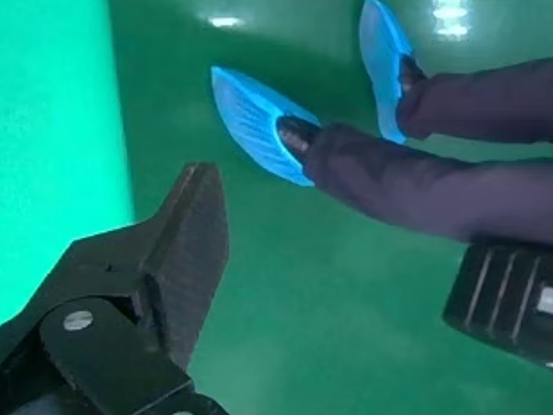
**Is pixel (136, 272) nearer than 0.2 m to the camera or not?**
yes

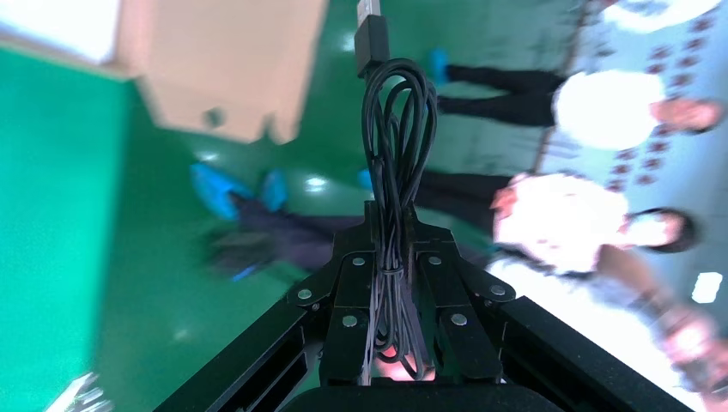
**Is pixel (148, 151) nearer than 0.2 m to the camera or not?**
no

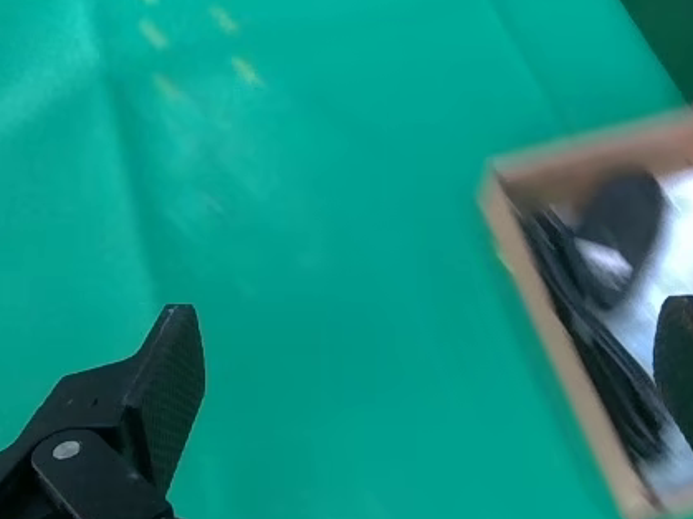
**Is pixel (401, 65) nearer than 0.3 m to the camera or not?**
no

